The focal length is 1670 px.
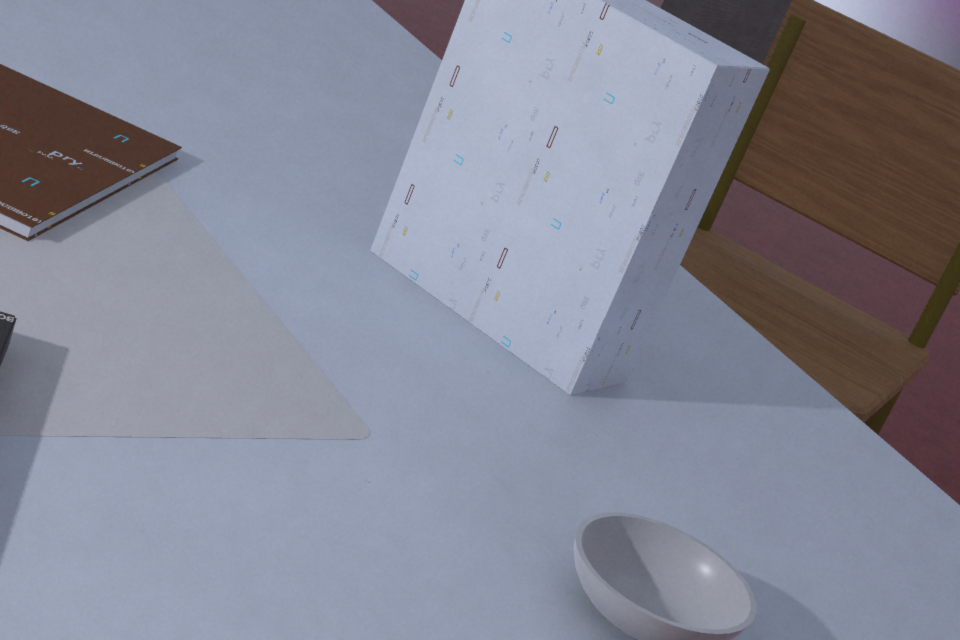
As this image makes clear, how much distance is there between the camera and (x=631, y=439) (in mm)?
948

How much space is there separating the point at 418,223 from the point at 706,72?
219 mm

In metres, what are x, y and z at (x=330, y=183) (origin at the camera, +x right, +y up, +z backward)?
(-0.102, 0.093, -1.135)

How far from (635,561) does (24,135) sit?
0.452m

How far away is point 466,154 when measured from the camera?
39.32 inches

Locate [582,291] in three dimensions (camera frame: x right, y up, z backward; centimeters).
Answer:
(5.9, 1.6, -95.7)

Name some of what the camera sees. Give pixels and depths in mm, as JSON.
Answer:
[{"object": "box", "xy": [565, 175], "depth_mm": 956}]

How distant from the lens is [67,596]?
2.084 feet

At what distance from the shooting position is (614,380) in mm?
1003

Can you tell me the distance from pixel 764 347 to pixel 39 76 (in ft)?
1.728

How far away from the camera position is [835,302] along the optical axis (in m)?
2.557

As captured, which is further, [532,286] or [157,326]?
[532,286]

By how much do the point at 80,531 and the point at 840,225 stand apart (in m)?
2.012

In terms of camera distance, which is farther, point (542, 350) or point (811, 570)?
point (542, 350)

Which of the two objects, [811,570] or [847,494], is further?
[847,494]

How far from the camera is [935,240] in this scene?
2480 mm

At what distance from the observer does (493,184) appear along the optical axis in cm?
98.8

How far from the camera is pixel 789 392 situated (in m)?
1.104
